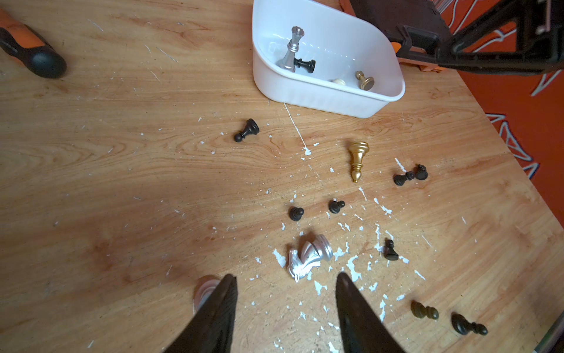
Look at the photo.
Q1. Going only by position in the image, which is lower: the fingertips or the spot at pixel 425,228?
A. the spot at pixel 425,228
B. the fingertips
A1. B

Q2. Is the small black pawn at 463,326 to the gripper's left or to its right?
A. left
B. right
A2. B

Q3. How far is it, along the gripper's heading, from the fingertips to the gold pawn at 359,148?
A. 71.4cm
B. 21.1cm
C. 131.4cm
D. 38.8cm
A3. B

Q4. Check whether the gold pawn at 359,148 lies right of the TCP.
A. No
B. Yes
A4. B

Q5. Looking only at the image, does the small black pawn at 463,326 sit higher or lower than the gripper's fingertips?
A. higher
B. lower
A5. B

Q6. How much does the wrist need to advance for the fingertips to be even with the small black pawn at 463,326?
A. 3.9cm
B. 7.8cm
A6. B

